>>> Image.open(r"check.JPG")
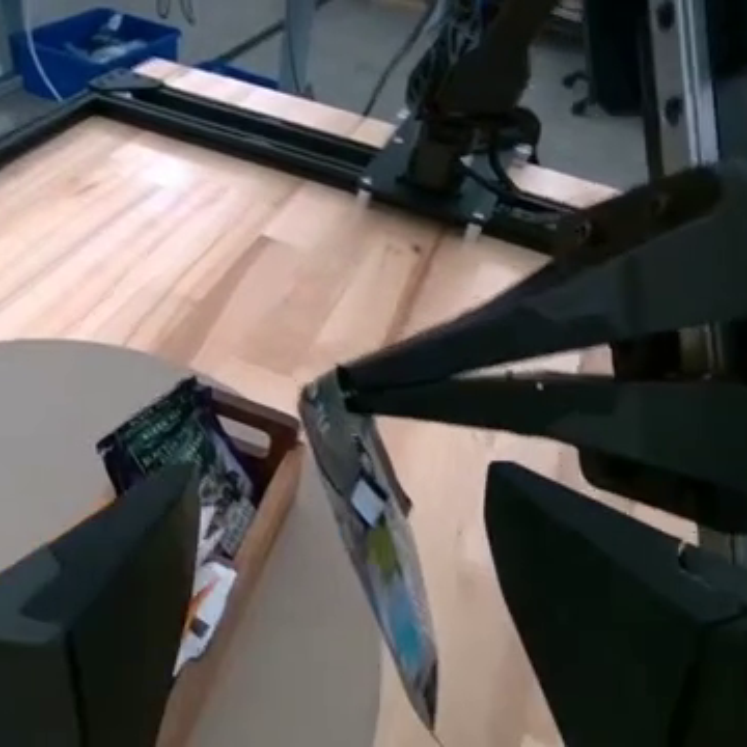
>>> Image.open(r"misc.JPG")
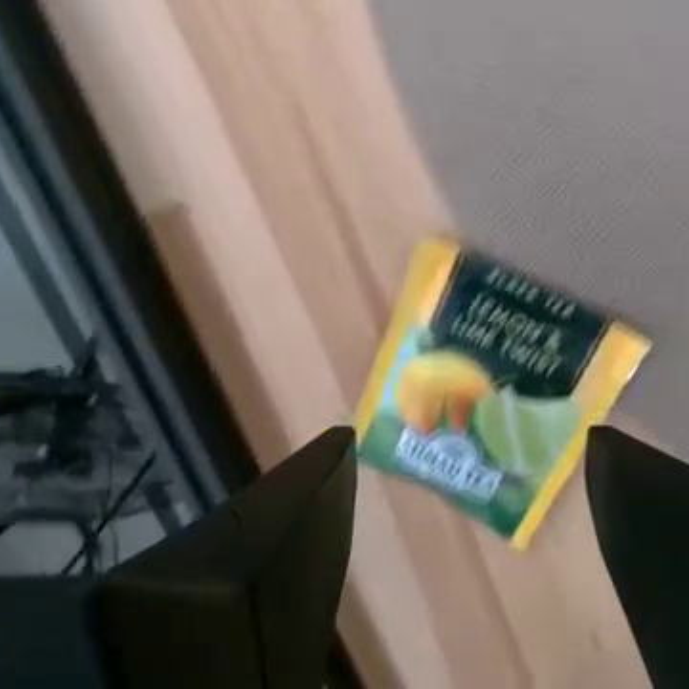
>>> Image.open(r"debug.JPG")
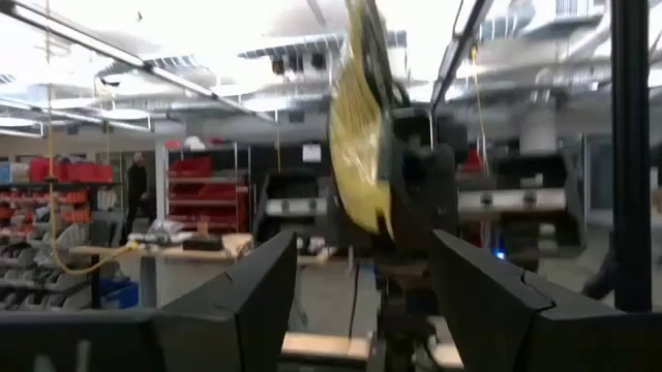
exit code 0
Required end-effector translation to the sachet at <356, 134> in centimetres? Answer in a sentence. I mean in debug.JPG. You'd move 0.1 cm to the left, 3.0 cm up and 3.4 cm forward.
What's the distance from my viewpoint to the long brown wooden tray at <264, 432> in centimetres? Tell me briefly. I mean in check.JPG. About 34.8 cm from the camera.
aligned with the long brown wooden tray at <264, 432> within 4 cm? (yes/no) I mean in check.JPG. No.
